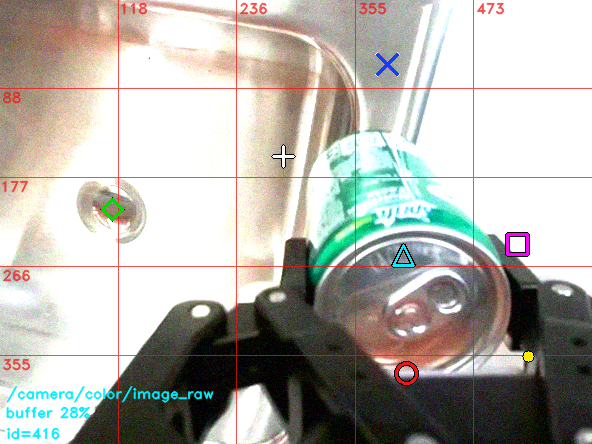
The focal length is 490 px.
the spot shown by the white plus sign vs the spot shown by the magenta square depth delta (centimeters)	10
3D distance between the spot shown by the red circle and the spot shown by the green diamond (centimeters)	38
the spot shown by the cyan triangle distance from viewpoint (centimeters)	13
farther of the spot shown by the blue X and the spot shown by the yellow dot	spot shown by the blue X
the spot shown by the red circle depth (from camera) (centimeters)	10
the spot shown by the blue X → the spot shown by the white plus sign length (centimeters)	14
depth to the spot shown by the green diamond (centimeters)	43
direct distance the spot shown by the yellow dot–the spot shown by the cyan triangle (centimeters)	4
